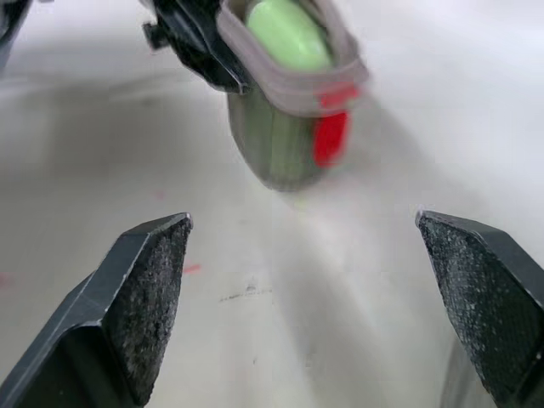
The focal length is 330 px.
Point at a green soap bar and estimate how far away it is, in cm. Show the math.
Pixel: (287, 33)
Edge pixels: (271, 56), (311, 18)
Size in the image = √((311 - 271)² + (56 - 18)²) = 55 px
Physical size ≈ 2.3 cm
Distance from the camera = focal length · physical size / size in the image = 330 · 2.3 / 55 = 13.8 cm
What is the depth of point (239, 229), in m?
0.179
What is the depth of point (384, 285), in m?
0.158
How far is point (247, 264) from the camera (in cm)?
16.7
